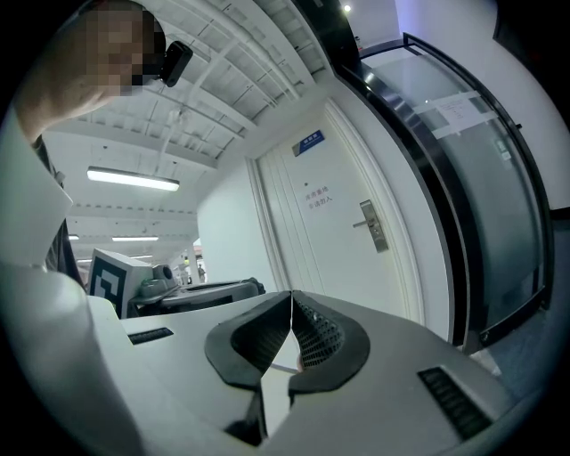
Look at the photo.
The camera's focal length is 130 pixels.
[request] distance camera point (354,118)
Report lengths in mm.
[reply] The estimated depth of point (354,118) from the camera is 751 millimetres.
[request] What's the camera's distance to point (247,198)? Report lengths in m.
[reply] Point (247,198) lies at roughly 1.280 metres from the camera.
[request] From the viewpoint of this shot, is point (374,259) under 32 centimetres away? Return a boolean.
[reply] false
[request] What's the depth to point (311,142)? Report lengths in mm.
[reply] From the viewpoint of this photo, point (311,142) is 964 millimetres away.
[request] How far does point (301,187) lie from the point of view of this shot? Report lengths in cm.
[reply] Along the camera's viewing axis, point (301,187) is 100.3 centimetres out.
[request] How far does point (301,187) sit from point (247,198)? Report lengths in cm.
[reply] Taking depth into account, point (247,198) and point (301,187) are 57.4 centimetres apart.
